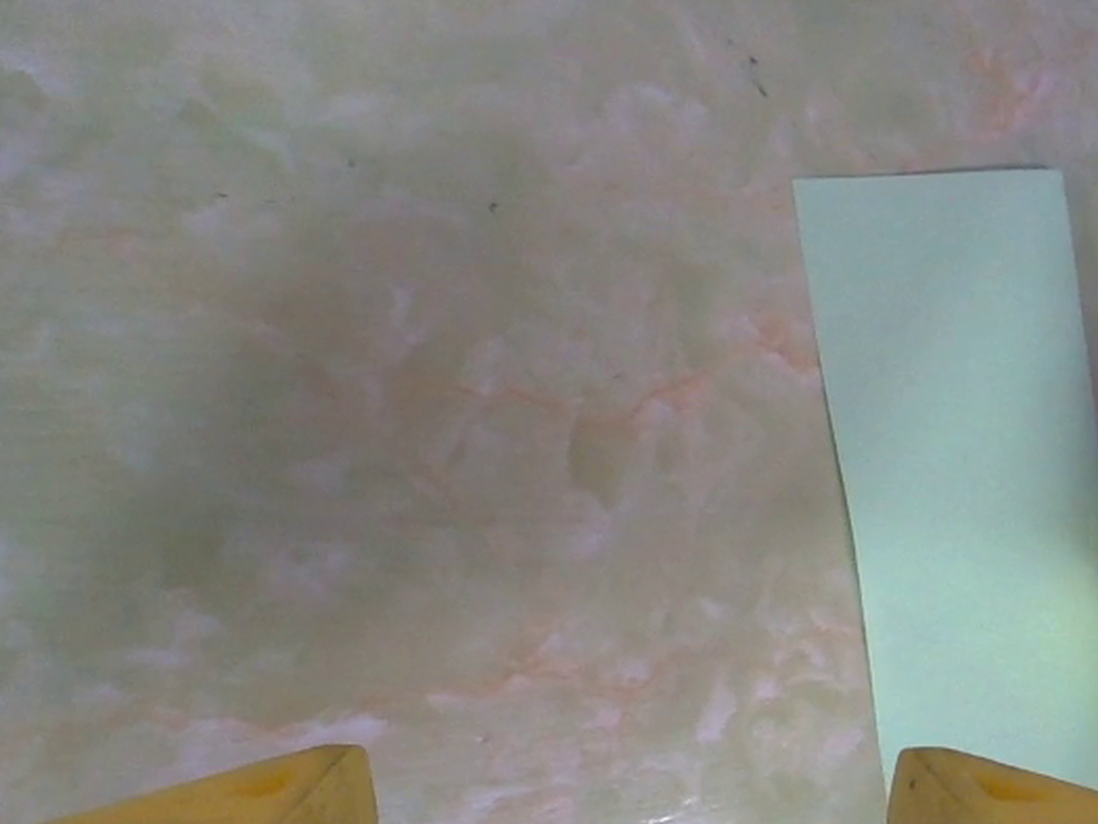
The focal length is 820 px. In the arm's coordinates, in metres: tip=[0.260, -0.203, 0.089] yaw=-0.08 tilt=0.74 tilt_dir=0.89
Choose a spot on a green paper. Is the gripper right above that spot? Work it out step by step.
Green paper: at (940, 272)
Spot straight below the gripper: (456, 656)
Error right in the image ≈ 0.131 m
Error up in the image ≈ 0.098 m
Image right, in the arm's axes = (cos(yaw), sin(yaw)) = (cos(-0.08), sin(-0.08)) = (0.997, -0.080)
Image up, in the arm's axes = (-sin(yaw), cos(yaw)) = (0.080, 0.997)
Move = error right * image right + error up * image up = 0.131 * (0.997, -0.080) + 0.098 * (0.080, 0.997) = (0.138, 0.087) m
Target = tip + move = (0.260, -0.203) + (0.138, 0.087) = (0.398, -0.116) m
Distance to move = sqrt(0.138^2 + 0.087^2) = 0.163 m
Lined up (within 0.02 m)? 0.163 >= 0.02, so no
